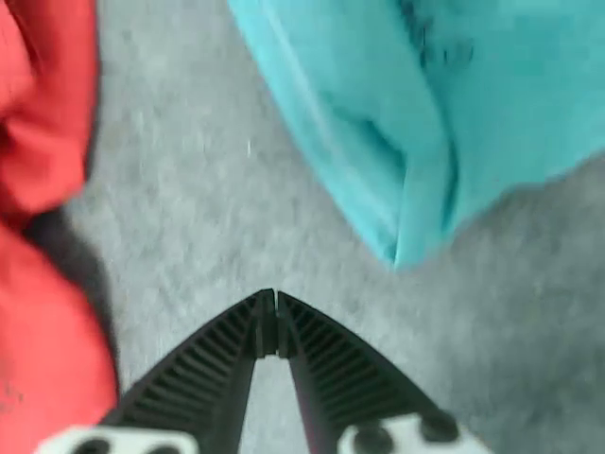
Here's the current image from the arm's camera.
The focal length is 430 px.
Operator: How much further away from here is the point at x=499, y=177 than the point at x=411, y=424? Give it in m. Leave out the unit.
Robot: 0.105
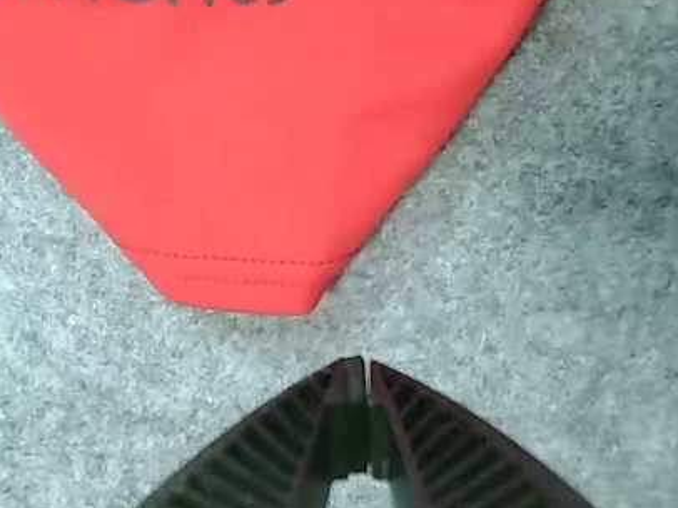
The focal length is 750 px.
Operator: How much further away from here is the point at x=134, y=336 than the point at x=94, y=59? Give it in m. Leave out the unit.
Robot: 0.031
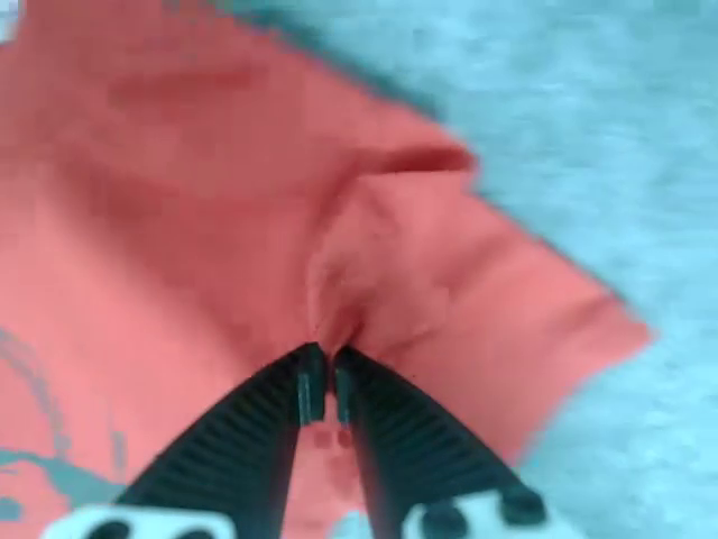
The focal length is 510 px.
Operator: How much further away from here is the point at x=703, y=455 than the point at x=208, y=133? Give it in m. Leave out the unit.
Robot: 0.057
